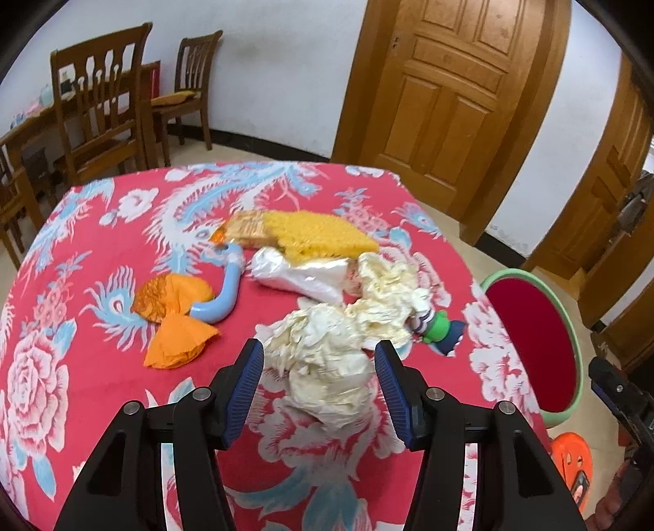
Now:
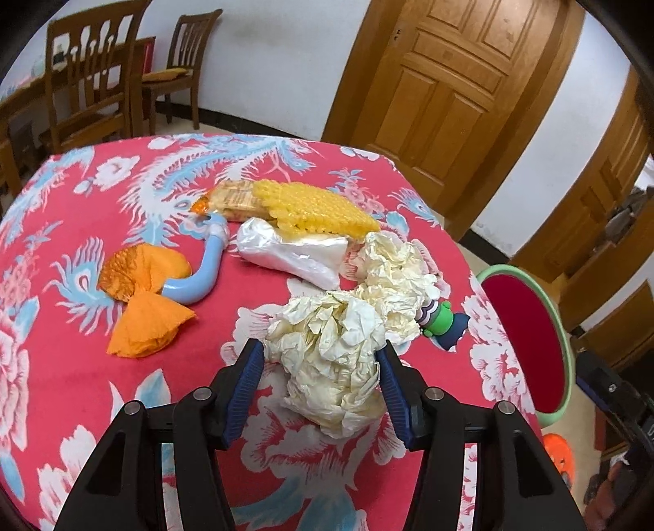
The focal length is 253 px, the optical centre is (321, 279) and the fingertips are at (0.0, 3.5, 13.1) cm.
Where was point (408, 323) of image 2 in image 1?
[397, 332]
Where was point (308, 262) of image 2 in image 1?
[314, 282]
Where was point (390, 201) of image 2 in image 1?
[394, 217]
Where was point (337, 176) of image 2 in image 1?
[342, 197]
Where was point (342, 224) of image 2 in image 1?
[342, 248]
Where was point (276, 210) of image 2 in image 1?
[284, 240]
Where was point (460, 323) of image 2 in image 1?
[457, 330]
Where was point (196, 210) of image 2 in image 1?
[215, 240]
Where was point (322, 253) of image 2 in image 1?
[325, 274]
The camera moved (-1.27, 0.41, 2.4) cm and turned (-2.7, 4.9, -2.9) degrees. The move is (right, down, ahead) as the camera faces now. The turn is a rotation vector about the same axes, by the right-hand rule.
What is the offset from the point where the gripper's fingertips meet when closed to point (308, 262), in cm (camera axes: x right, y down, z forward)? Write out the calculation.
Match in image 1: (314, 282)
Lens distortion: small
With the camera's turn undone = (314, 282) rotated by (2.7, -4.9, 2.9) degrees = (292, 269)
Shift in x = 292 − 308 = -16 px
Pixels from centre = 292 − 321 = -29 px
Depth = (focal length × move right − pixels from centre × move ahead) ÷ shift = (253 × (-1.27) − (-29) × 2.4) ÷ (-16) = (-321.31 − (-69.6)) ÷ (-16) = -251.71 ÷ (-16) = 15.7 cm
Right of the camera = (x − centre x) × depth ÷ focal length = (308 − 321) × 15.7 ÷ 253 = -0.8 cm
Down from the camera = (y − centre y) × depth ÷ focal length = (262 − 279) × 15.7 ÷ 253 = -1.1 cm
From the fingertips = (right, down, depth) − fingertips = (-0.8, -1.1, 15.7) − (0.0, 3.5, 13.1) = (-0.8, -4.6, 2.6) cm
If I closed now, would that point be between the fingertips? no
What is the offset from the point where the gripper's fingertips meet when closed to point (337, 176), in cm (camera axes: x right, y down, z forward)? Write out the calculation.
Match in image 1: (342, 197)
Lens distortion: small
With the camera's turn undone = (342, 197) rotated by (2.7, -4.9, 2.9) degrees = (325, 185)
Shift in x = 325 − 337 = -12 px
Pixels from centre = 325 − 321 = 4 px
Depth = (focal length × move right − pixels from centre × move ahead) ÷ shift = (253 × (-1.27) − 4 × 2.4) ÷ (-12) = (-321.31 − 9.6) ÷ (-12) = -330.91 ÷ (-12) = 27.6 cm
Right of the camera ≈ 1.9 cm
Down from the camera ≈ -12.0 cm
From the fingertips = (right, down, depth) − fingertips = (1.9, -12.0, 27.6) − (0.0, 3.5, 13.1) = (1.9, -15.5, 14.5) cm
If I closed now, would that point be between the fingertips? no
